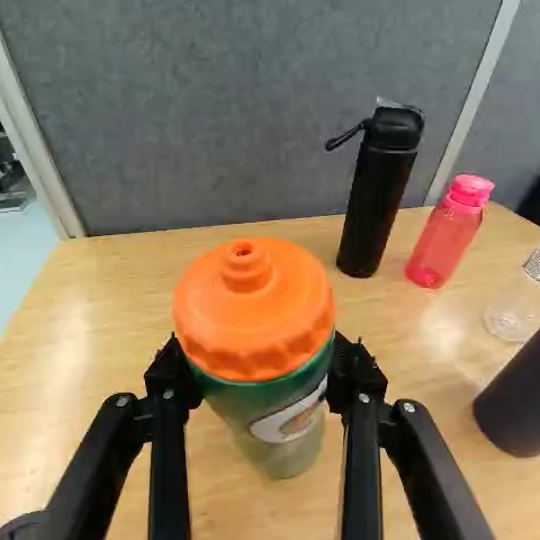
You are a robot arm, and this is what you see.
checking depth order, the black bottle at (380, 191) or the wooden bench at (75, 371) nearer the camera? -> wooden bench
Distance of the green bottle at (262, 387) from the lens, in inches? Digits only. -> 3.8
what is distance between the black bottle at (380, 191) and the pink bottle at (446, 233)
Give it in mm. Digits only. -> 121
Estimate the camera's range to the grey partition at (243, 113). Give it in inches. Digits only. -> 19.4
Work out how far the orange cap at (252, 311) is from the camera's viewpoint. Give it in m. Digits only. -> 0.092
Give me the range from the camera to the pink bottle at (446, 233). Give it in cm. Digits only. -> 39.4
